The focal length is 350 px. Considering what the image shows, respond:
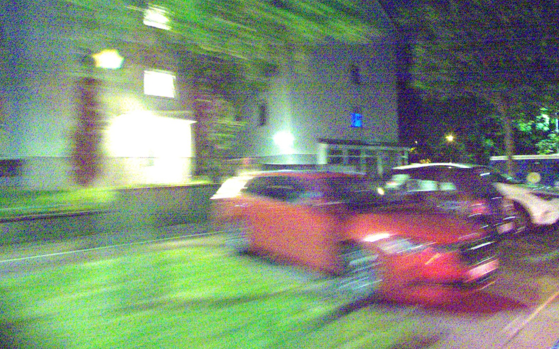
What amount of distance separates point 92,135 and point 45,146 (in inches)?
75.3

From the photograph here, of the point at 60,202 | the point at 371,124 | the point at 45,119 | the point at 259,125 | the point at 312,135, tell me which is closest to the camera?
the point at 60,202

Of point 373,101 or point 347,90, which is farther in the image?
point 373,101

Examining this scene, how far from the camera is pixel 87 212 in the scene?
28.0 feet

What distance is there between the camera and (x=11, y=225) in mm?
7696

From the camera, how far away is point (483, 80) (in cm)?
937

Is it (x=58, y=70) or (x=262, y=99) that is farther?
(x=262, y=99)

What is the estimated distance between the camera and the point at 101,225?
8.74 metres

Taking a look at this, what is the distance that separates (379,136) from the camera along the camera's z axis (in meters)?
23.5

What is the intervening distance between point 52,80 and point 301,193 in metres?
10.9

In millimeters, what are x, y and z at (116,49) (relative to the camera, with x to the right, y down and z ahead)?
(-1470, -1093, 3181)

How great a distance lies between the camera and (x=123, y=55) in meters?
3.22

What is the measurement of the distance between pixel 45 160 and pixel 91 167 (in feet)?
6.05

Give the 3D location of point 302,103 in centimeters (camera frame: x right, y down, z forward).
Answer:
(131, -378, 1911)

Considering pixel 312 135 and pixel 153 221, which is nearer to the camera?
pixel 153 221

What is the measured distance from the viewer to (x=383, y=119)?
23872 mm

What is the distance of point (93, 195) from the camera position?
962 centimetres

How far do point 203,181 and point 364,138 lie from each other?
13746 mm

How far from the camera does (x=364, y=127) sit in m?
22.6

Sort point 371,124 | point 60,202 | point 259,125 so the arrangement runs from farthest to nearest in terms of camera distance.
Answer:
point 371,124, point 259,125, point 60,202

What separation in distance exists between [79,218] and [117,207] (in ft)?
2.77

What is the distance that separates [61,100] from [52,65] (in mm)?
1142

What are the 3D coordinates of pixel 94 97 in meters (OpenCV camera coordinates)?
(-5.94, -2.40, 11.43)
